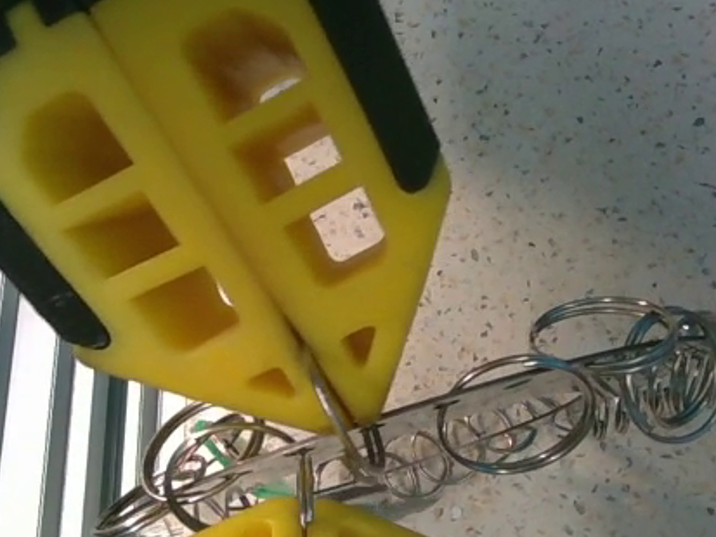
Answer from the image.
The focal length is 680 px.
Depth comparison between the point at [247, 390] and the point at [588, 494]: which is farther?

The point at [588, 494]

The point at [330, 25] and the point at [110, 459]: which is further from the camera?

The point at [110, 459]

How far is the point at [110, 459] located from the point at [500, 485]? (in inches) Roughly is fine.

6 in

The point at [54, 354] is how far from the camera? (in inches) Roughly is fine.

10 in

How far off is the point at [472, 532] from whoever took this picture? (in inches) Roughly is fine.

9 in

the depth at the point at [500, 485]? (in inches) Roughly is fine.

9 in

